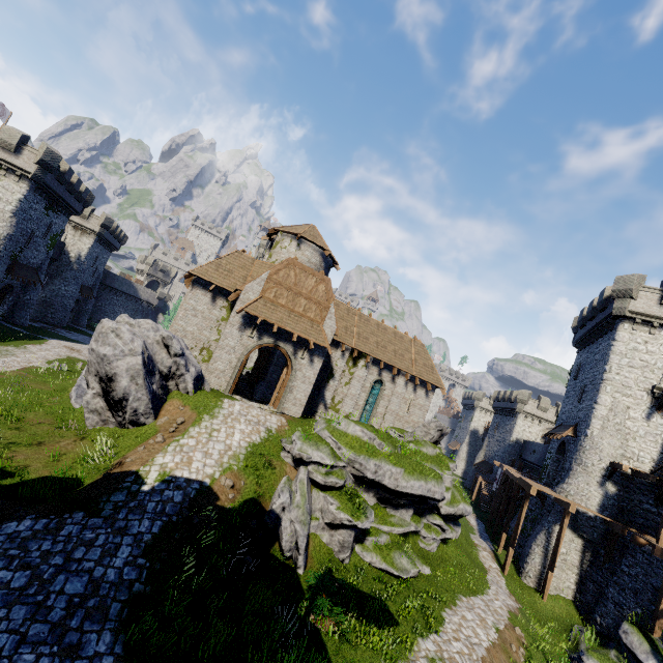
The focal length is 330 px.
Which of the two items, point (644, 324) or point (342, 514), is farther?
point (644, 324)

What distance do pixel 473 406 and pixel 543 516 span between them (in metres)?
45.9

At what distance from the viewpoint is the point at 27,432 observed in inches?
550

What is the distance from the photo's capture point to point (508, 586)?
66.8 feet

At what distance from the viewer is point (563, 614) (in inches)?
757

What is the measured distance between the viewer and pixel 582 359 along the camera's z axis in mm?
30641

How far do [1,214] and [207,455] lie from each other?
32606 millimetres

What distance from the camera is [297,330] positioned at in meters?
20.3

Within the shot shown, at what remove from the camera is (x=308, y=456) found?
1464 centimetres

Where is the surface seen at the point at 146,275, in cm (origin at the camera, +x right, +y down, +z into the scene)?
(-3995, -1220, 7162)

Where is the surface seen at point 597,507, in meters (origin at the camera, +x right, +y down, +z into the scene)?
(17.41, 11.50, 21.72)

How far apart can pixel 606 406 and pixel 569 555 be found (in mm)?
10304

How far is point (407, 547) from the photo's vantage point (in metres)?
16.8

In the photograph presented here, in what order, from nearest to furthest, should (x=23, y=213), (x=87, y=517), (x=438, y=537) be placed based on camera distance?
(x=87, y=517) → (x=438, y=537) → (x=23, y=213)

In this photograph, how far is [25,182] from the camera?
97.9ft

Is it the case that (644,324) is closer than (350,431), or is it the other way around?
(350,431)

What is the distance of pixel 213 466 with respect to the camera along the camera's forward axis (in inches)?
506

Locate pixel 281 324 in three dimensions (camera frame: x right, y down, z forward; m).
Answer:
(-3.01, -0.40, 19.89)

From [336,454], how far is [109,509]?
918cm

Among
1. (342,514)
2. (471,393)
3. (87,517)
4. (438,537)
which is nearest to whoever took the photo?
(87,517)

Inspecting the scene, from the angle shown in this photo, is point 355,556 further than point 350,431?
No

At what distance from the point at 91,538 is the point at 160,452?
13.1 ft

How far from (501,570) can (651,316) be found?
20.6m
